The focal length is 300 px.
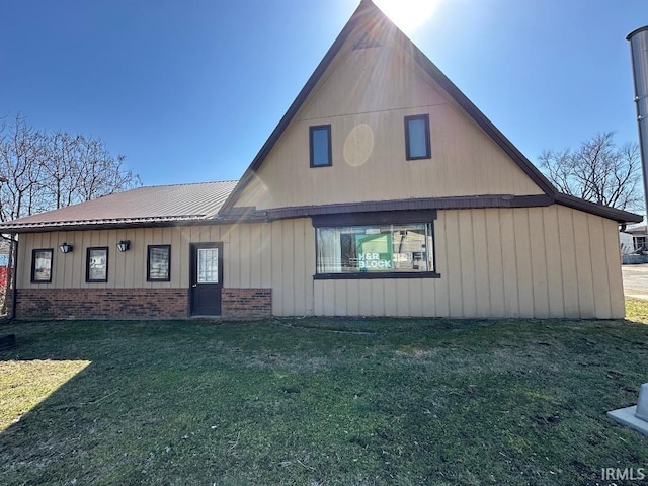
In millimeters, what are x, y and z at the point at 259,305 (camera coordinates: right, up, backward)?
(-1775, -1719, -8391)

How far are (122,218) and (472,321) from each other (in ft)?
33.6

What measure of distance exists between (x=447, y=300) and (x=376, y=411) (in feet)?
16.3

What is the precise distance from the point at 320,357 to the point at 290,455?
2.50 meters

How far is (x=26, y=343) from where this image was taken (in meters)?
6.76

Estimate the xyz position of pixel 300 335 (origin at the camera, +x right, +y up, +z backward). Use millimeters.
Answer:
(-511, -1990, -6527)

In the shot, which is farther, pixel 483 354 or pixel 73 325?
pixel 73 325

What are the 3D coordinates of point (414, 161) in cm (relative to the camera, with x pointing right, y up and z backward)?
(232, 209, -779)

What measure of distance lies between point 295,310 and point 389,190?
4034 mm

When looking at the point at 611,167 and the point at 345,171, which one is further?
the point at 611,167

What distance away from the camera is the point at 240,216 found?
27.6ft

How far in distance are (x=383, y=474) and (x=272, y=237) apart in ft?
21.9

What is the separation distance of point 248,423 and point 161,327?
574cm

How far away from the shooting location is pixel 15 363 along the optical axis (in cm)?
545

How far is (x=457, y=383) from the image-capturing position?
3.93 m

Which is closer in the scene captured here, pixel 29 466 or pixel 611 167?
pixel 29 466

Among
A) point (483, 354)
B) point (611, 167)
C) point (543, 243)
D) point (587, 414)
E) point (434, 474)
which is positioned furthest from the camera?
point (611, 167)

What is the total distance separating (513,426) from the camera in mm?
2928

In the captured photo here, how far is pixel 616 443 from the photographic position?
8.62 ft

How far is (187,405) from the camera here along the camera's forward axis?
356 cm

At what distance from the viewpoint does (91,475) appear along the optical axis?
7.95ft

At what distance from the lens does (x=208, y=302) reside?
8.86 metres

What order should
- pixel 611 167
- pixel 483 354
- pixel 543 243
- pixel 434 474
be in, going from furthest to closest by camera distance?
pixel 611 167 > pixel 543 243 > pixel 483 354 > pixel 434 474
